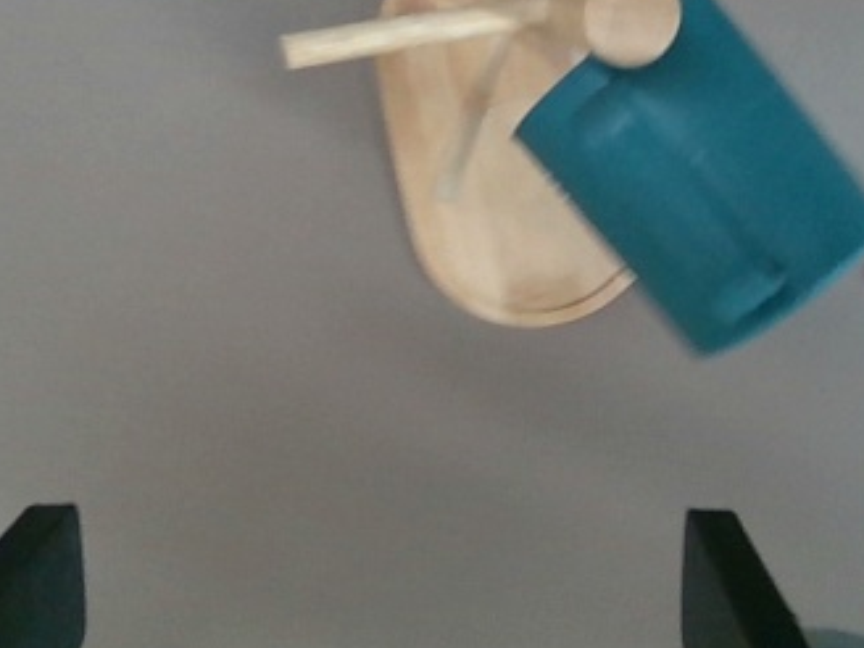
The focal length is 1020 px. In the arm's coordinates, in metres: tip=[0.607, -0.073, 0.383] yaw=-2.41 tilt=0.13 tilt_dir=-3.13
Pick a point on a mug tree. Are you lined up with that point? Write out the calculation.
Mug tree: pixel (488, 14)
Where the gripper would land: (356, 176)
Error right in the image ≈ 0.037 m
Error up in the image ≈ 0.086 m
Image right, in the arm's axes = (cos(yaw), sin(yaw)) = (cos(-2.41), sin(-2.41)) = (-0.744, -0.668)
Image up, in the arm's axes = (-sin(yaw), cos(yaw)) = (0.668, -0.744)
Move = error right × image right + error up × image up = 0.037 × (-0.744, -0.668) + 0.086 × (0.668, -0.744) = (0.030, -0.089) m
Target = tip + move = (0.607, -0.073) + (0.030, -0.089) = (0.637, -0.162) m
Length of the move = √(0.030² + (-0.089)²) = 0.094 m
Lined up (within 0.02 m)? 0.094 ≥ 0.02, so no
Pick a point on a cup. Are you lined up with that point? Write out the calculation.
Cup: pixel (699, 175)
Where the gripper would land: (356, 176)
Error right in the image ≈ 0.095 m
Error up in the image ≈ 0.041 m
Image right, in the arm's axes = (cos(yaw), sin(yaw)) = (cos(-2.41), sin(-2.41)) = (-0.744, -0.668)
Image up, in the arm's axes = (-sin(yaw), cos(yaw)) = (0.668, -0.744)
Move = error right × image right + error up × image up = 0.095 × (-0.744, -0.668) + 0.041 × (0.668, -0.744) = (-0.043, -0.094) m
Target = tip + move = (0.607, -0.073) + (-0.043, -0.094) = (0.564, -0.167) m
Length of the move = √((-0.043)² + (-0.094)²) = 0.103 m
Lined up (within 0.02 m)? 0.103 ≥ 0.02, so no
